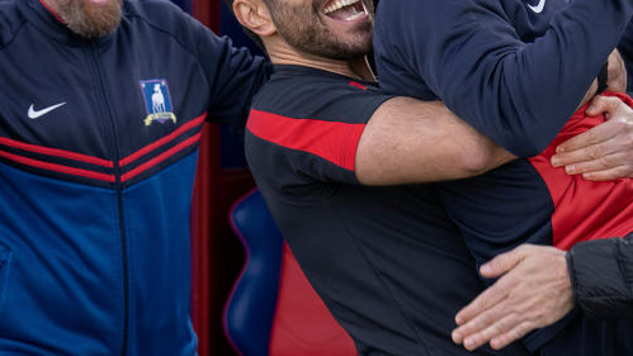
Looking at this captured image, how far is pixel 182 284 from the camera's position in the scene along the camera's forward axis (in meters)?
6.65

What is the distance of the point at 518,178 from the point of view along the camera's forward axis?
4401 mm

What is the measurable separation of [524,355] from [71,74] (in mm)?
2215

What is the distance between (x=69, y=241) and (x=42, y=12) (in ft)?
2.05

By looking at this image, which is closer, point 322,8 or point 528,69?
point 528,69

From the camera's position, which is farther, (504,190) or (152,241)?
(152,241)

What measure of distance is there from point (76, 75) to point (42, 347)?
2.30 ft

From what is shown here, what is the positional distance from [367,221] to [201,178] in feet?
20.7

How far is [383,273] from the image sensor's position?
4606 mm

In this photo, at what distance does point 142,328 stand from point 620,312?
94.0 inches

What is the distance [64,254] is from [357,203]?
1.72 metres

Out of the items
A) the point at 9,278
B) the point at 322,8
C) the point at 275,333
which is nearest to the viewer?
the point at 322,8

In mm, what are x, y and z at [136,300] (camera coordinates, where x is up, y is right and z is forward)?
(-293, -429, 6355)

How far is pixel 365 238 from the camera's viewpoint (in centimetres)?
463

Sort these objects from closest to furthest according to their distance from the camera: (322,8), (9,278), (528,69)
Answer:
(528,69) < (322,8) < (9,278)

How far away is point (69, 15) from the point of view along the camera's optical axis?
6.41m

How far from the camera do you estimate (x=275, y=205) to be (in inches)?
190

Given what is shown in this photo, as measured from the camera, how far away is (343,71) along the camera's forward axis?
5132 mm

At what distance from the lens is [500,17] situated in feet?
14.1

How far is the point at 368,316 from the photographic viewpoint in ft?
15.3

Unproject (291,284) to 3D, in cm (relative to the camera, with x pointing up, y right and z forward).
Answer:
(-44, -10, 1094)

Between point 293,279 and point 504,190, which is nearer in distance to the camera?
point 504,190

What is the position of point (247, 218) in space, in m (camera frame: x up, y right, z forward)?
(-0.16, -0.28, 10.74)
